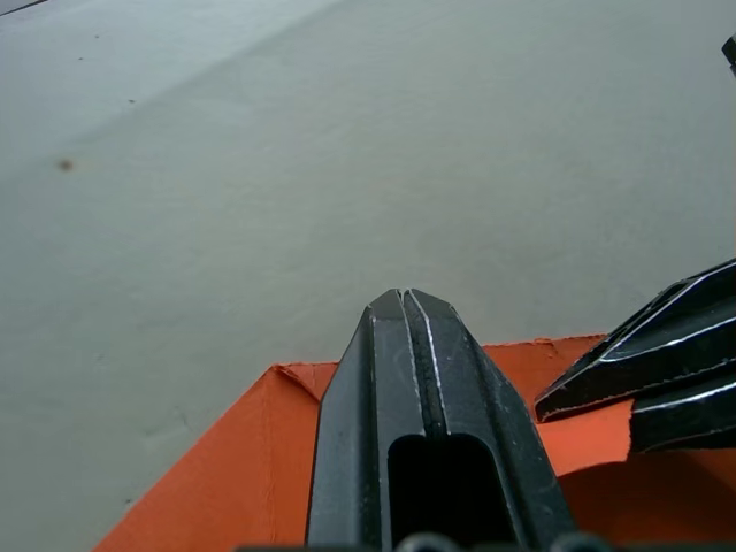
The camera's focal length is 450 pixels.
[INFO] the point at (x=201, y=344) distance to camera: 3.5 inches
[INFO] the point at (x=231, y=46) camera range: 5.5 inches
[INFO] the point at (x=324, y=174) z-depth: 4.7 inches
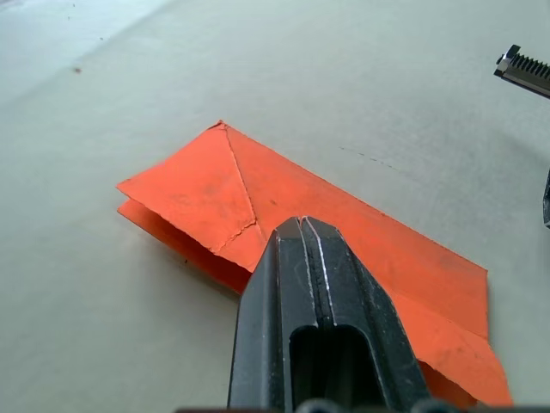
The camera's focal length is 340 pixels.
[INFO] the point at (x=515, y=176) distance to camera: 7.6 inches
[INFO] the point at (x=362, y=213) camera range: 5.4 inches
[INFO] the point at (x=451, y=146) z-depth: 7.7 inches
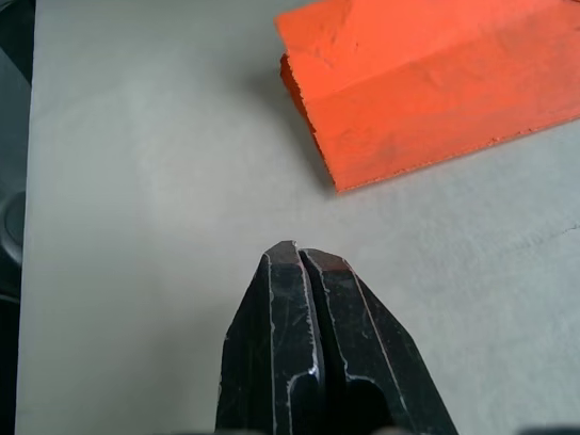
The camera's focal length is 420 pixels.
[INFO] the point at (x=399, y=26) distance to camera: 5.9 inches
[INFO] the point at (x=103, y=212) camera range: 5.9 inches
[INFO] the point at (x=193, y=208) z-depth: 5.7 inches
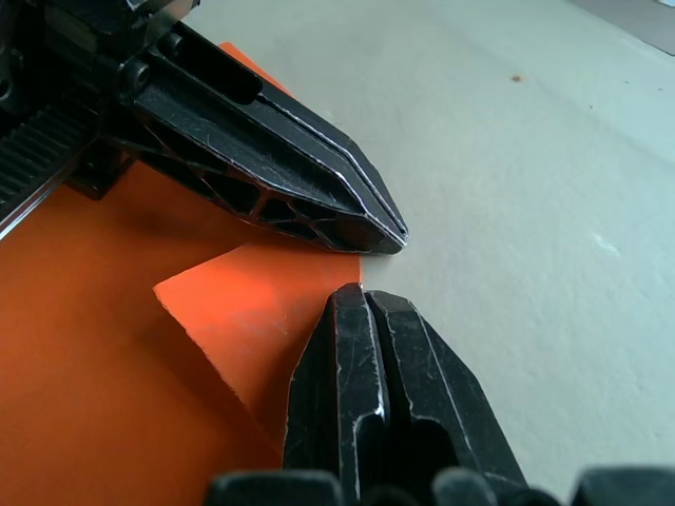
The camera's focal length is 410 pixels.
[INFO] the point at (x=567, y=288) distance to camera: 4.3 inches
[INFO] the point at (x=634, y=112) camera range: 5.7 inches
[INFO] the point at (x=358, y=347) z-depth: 2.7 inches
